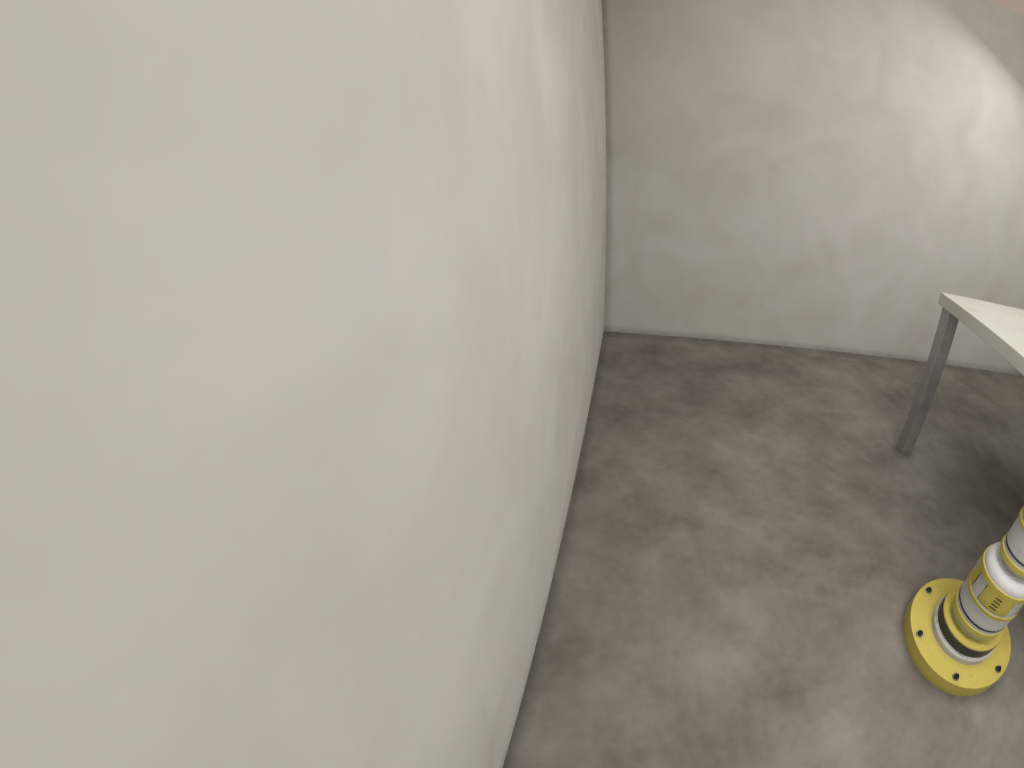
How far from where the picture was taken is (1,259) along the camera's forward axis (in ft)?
0.237

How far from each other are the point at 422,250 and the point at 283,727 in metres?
0.319

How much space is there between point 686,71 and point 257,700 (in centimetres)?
272.6

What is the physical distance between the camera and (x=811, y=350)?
99.68 inches

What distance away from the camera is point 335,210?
22.8cm

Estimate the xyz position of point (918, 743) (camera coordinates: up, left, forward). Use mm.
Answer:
(-900, -1018, 661)

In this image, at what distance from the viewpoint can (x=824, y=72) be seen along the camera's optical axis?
1.787m

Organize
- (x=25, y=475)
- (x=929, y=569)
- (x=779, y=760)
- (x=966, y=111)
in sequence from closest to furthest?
(x=25, y=475) → (x=779, y=760) → (x=929, y=569) → (x=966, y=111)

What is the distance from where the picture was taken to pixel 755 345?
2612 millimetres

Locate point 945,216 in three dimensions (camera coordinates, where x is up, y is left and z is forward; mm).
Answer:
(976, -2526, 1907)

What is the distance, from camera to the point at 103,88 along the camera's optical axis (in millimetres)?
90

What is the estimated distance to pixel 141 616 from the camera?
0.121 meters

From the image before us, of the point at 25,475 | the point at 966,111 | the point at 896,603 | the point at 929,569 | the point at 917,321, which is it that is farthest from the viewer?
the point at 917,321

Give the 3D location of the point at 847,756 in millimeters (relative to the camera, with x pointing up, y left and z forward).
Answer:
(-884, -797, 710)

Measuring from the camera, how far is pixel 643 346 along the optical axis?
264.7 centimetres

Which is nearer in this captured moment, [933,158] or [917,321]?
[933,158]

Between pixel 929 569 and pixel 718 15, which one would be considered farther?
pixel 718 15

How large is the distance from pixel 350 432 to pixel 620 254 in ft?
8.357

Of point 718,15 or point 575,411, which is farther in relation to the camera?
point 718,15

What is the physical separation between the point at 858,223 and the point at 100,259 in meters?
3.004

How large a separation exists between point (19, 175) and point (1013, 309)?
99.92 inches

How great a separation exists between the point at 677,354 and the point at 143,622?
2646 mm

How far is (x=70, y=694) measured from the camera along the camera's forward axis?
84 millimetres
